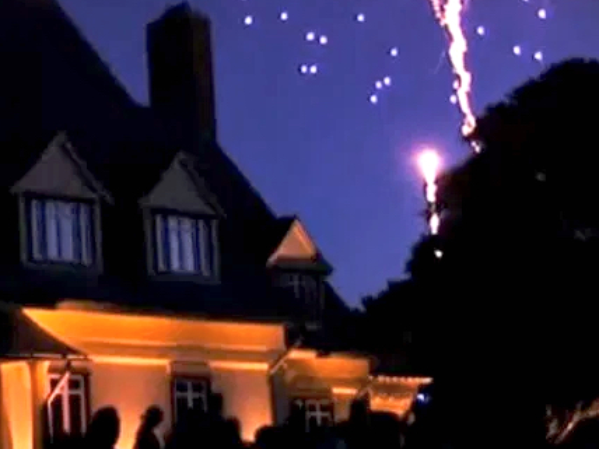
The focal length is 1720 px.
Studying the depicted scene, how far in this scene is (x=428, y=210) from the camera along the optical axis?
3549 centimetres

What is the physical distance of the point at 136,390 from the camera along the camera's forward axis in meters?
26.8

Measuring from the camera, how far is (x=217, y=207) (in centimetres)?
2885

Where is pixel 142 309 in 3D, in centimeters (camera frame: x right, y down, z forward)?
(-243, 132, 2659)

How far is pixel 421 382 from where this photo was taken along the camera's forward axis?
34.3m

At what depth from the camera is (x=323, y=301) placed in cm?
3196

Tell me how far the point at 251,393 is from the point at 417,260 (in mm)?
11450

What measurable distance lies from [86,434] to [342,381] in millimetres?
23526

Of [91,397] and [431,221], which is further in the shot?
[431,221]

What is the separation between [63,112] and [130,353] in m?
4.74

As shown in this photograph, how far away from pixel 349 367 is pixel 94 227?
691cm

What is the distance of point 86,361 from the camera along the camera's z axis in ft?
85.3

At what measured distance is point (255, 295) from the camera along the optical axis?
29.1 metres

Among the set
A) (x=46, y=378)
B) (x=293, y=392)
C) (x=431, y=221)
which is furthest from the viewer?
(x=431, y=221)

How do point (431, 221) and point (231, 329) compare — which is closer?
point (231, 329)

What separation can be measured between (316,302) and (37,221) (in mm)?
6623

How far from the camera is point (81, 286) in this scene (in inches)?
1039

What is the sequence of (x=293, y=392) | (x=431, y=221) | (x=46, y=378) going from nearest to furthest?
(x=46, y=378) → (x=293, y=392) → (x=431, y=221)

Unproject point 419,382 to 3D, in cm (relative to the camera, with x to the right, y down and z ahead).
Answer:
(237, 313, 3413)

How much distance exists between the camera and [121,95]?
102 ft

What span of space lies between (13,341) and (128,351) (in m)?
3.29

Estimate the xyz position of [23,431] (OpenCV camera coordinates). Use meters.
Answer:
(-4.00, 3.00, 24.97)
